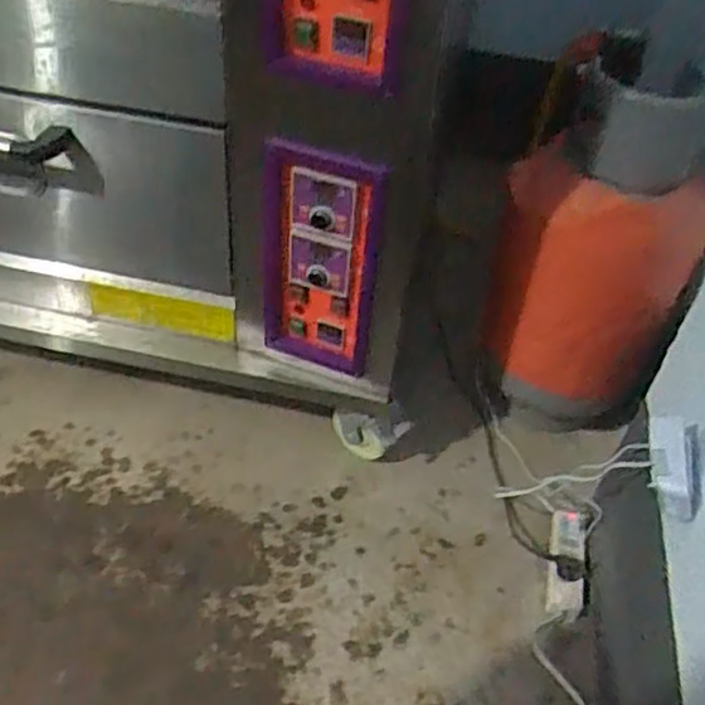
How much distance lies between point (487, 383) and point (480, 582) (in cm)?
37.0

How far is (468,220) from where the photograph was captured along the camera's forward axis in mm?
1458

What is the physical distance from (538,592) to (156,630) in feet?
1.980

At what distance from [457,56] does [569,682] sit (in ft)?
4.114

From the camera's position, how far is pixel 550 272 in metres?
1.335

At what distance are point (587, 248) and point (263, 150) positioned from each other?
0.560m

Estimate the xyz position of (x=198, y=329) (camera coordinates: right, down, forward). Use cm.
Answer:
(-26.6, -4.0, 134.9)

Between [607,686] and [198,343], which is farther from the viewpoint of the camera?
[198,343]

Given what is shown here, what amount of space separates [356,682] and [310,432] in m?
0.482

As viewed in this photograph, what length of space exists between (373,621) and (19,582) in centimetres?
56.4

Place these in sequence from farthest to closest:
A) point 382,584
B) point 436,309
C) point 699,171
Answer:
point 436,309
point 382,584
point 699,171

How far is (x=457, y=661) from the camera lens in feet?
3.931

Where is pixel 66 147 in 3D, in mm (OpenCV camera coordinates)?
(-426, -304, 1157)

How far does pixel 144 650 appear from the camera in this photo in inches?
46.66

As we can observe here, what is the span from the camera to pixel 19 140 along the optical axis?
3.833ft

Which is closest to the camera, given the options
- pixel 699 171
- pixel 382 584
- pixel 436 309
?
pixel 699 171

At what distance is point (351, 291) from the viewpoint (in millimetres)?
1197

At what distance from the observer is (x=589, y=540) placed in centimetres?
131.7

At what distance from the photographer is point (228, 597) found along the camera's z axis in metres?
1.253

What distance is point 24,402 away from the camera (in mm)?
1537

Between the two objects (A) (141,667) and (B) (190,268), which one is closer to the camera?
(A) (141,667)

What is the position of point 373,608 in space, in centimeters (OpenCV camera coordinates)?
(3.3, 40.8, 126.0)

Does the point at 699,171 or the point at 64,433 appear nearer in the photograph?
the point at 699,171
